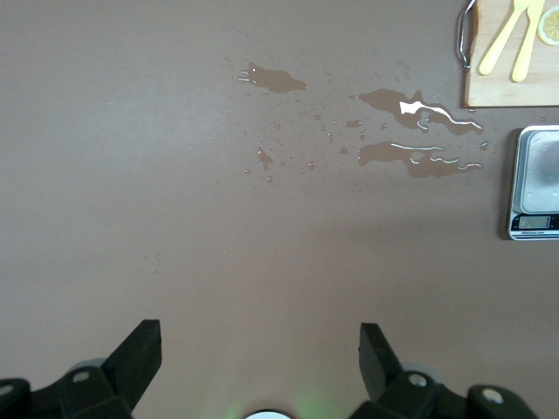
> How far from the camera would you say the spot at x=37, y=126 is, in mm? Write numbers in words.
five hundred eighty-eight millimetres
> distance camera the spot at x=345, y=249
In mm, please. Write numbers in words.
six hundred thirty-six millimetres
> how far away is the spot at x=159, y=142 from the camera in this shot
In mm, please. Write numbers in words.
five hundred ninety-five millimetres
> camera to the spot at x=303, y=74 distance pls
In mm, please. Write numbers in words.
five hundred seventy-three millimetres
> What's the camera's distance to the spot at x=509, y=146, in mm? Write numbers in words.
five hundred ninety-eight millimetres
> Depth to the spot at x=65, y=247, please. In mm, please. Write numbers in words.
six hundred thirty-three millimetres
> How far is the spot at x=481, y=199 from me, looking through this camera, in mm? Write numbers in words.
six hundred eighteen millimetres
> In the actual world, the spot at x=65, y=247 is how far from the spot at x=37, y=126, in mm? Write numbers in words.
two hundred twenty-three millimetres
